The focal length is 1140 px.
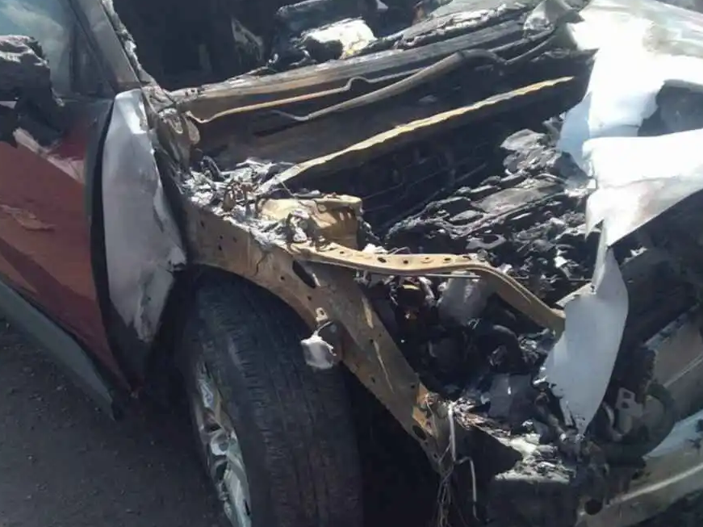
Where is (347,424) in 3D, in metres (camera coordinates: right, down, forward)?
(-0.01, 0.44, 3.12)

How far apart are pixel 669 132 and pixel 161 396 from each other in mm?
1770

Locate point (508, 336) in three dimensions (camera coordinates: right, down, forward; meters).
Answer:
(0.40, 0.19, 2.93)

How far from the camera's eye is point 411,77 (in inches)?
148

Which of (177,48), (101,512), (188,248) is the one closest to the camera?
(188,248)

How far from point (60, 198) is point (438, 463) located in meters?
1.65

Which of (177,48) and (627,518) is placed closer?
(627,518)

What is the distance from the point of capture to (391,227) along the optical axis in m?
3.34

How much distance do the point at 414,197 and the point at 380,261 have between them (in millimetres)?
872

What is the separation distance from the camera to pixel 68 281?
3.81 m

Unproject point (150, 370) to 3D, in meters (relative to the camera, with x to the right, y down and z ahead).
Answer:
(-0.64, 0.34, 3.62)

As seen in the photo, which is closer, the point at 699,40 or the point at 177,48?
the point at 699,40

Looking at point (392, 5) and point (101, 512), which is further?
point (392, 5)

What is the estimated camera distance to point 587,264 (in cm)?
304

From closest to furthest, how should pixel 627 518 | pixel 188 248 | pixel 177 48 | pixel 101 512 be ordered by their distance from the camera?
1. pixel 627 518
2. pixel 188 248
3. pixel 101 512
4. pixel 177 48

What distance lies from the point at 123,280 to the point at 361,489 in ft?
3.22

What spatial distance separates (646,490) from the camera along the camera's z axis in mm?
2738

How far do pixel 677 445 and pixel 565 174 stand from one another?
96 cm

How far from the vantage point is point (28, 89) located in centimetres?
332

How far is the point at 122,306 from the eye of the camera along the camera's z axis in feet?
11.6

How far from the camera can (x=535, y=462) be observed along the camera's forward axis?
2.59m

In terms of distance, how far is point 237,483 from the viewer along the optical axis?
3344mm

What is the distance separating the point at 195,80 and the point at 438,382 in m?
1.85
